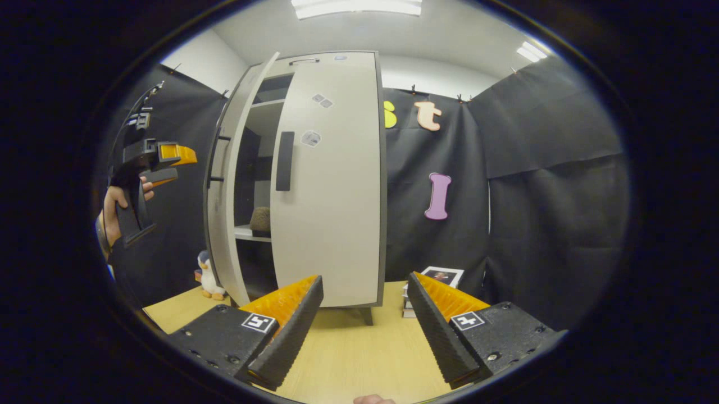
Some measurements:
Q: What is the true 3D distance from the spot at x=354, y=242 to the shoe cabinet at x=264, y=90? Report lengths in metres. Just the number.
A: 0.764
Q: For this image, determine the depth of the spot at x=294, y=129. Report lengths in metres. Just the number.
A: 0.383
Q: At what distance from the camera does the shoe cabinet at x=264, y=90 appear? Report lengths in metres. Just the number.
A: 0.517
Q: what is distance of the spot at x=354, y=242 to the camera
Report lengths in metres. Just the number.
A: 0.417
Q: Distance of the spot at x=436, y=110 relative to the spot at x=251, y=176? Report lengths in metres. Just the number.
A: 1.205
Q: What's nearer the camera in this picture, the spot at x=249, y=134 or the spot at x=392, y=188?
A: spot at x=249, y=134
